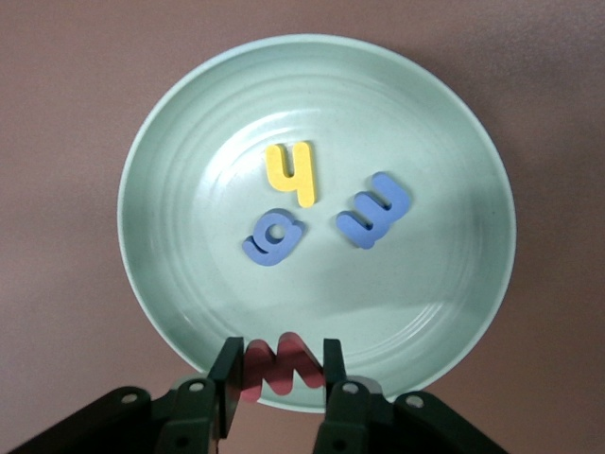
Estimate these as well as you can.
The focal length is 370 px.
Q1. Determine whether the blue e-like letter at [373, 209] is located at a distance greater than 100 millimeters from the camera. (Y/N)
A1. Y

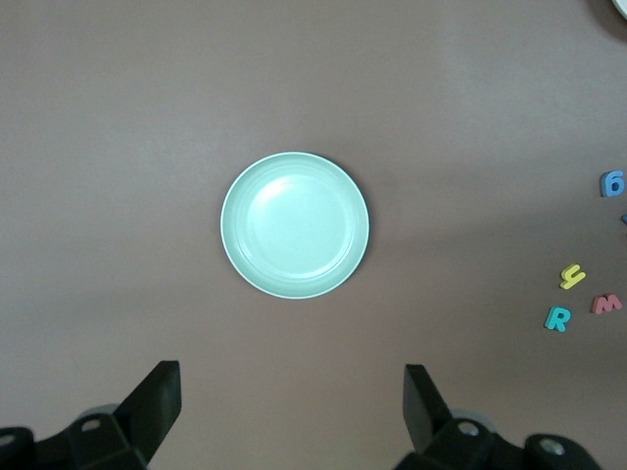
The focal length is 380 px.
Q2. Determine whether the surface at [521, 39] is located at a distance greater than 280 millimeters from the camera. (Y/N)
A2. Y

